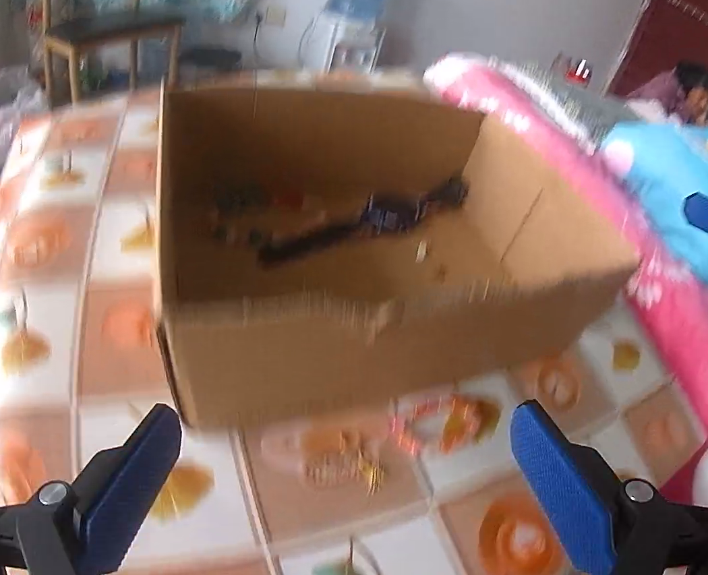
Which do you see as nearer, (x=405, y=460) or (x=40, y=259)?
(x=405, y=460)

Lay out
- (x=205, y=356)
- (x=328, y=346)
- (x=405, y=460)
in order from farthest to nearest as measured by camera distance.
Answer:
1. (x=405, y=460)
2. (x=328, y=346)
3. (x=205, y=356)

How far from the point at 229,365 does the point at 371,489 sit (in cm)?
11.7

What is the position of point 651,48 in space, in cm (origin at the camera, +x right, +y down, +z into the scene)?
(212.4, -171.2, 200.8)

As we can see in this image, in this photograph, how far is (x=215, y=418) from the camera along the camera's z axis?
0.650ft

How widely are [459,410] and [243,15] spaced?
1917mm

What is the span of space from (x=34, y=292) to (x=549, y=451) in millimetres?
322

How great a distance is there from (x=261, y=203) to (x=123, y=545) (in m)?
0.321

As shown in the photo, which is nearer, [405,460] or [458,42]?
[405,460]

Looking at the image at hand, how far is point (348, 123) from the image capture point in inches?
13.37

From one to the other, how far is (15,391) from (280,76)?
61.1 cm

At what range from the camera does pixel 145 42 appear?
131.4 centimetres

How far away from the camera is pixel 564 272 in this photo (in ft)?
1.033

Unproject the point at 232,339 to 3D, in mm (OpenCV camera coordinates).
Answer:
(-44, 19, 147)

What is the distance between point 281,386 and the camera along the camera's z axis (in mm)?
189

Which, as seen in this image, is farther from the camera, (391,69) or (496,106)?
(391,69)

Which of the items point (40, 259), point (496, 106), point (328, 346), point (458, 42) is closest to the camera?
point (328, 346)

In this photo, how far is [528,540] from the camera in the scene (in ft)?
0.679

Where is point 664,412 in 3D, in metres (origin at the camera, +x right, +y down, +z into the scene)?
(0.295, 0.117, 0.298)

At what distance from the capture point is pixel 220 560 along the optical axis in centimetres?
16.9

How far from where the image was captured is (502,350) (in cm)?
25.6

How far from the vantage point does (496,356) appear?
26.3 cm

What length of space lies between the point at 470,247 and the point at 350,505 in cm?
26.9
